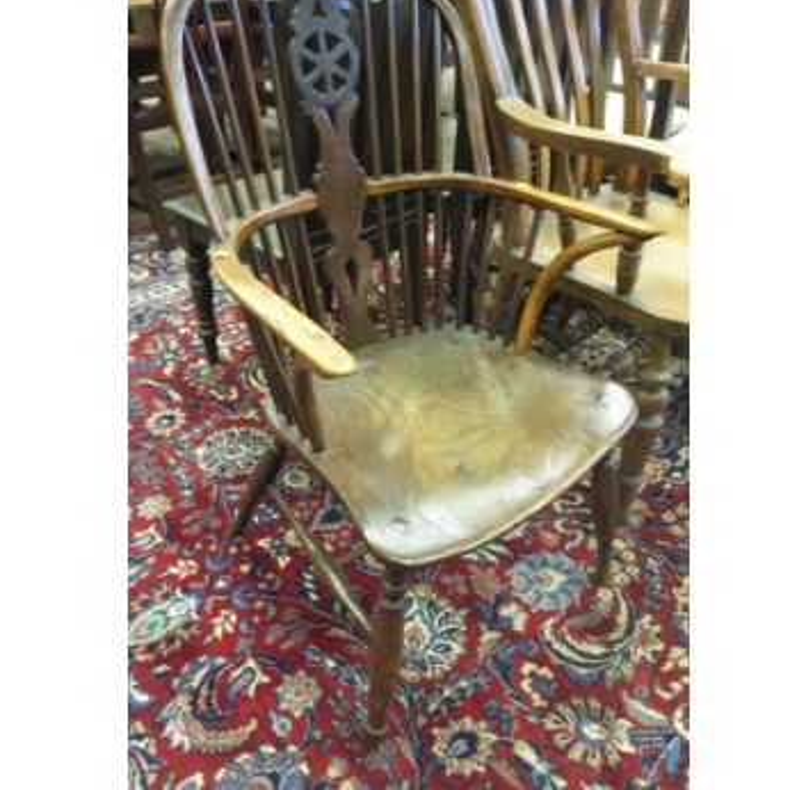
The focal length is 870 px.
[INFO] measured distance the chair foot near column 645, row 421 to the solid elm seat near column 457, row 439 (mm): 325
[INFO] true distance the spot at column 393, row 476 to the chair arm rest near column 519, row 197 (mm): 415
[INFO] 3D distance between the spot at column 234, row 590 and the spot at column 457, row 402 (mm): 480
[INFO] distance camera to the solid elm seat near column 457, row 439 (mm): 1062
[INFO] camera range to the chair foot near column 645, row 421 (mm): 1236
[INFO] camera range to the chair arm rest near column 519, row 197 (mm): 1159
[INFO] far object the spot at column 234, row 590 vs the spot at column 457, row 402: spot at column 234, row 590
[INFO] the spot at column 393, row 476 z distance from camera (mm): 1004
